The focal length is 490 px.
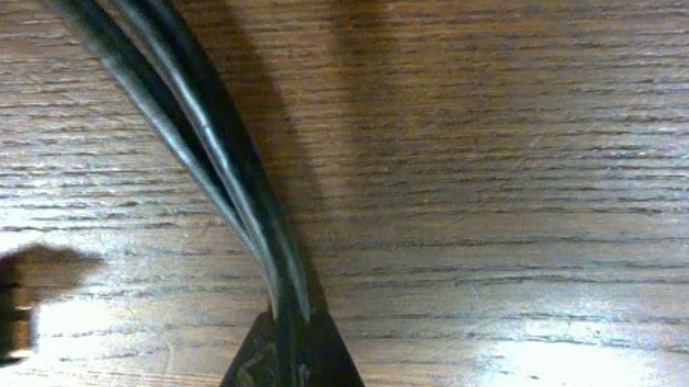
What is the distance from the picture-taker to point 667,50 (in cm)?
7.5

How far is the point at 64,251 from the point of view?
9.3cm

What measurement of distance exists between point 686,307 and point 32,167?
0.404 ft

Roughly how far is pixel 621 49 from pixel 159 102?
71 mm

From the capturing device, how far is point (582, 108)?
0.079 meters

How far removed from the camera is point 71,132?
8.1cm

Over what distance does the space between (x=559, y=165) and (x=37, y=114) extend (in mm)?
89

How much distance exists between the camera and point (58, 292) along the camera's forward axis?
3.83 inches

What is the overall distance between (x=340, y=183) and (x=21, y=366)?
0.281 feet

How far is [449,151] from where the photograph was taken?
8.3cm

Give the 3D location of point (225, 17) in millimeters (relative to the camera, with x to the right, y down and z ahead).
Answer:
(-18, -27, 73)

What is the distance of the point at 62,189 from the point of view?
0.283ft

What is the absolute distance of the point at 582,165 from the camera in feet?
0.275

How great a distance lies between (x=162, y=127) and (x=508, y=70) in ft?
0.182

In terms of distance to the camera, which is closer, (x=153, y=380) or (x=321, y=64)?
(x=321, y=64)

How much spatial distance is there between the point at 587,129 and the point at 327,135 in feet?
0.137

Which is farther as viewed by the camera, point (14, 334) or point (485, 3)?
point (14, 334)

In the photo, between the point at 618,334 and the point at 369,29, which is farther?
the point at 618,334

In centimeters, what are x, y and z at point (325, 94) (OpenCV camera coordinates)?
(-0.3, -1.6, 7.9)

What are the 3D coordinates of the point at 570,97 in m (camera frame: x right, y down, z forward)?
(0.035, -0.015, 0.079)

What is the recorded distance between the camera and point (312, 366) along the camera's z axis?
2.88 inches
